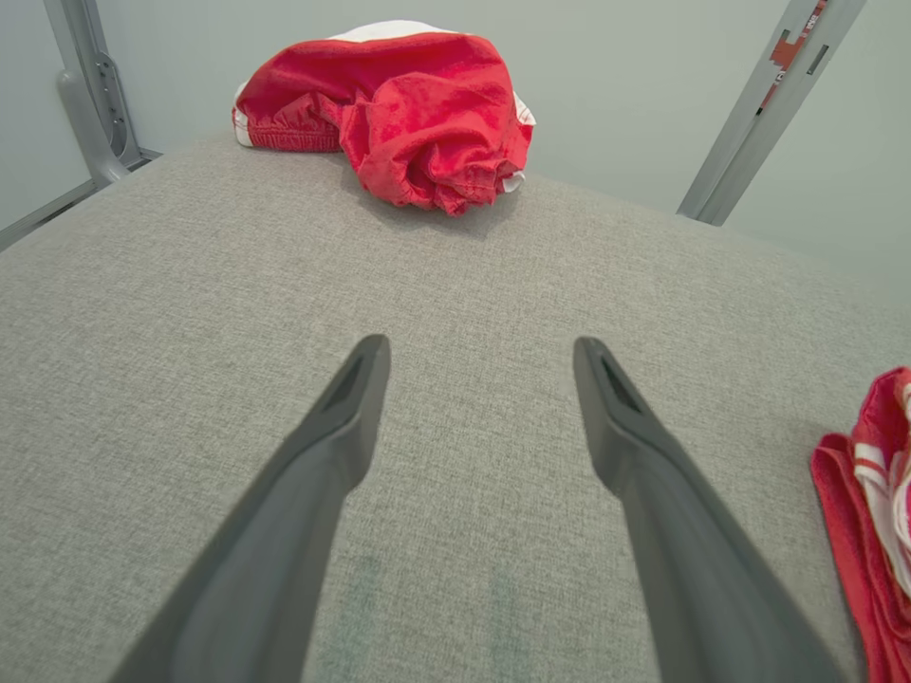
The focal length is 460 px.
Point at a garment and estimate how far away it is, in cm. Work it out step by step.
Pixel: (394, 93)
Endpoints: (251, 77), (530, 142)
Apparent size = sqrt((530 - 251)**2 + (142 - 77)**2) = 286 px
Actual size ~ 20.9 cm
Depth = focal length * actual size / apparent size = 460 * 20.9 / 286 = 33.6 cm
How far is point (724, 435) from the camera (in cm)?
22.8
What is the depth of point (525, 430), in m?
0.212
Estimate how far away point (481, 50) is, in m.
0.312
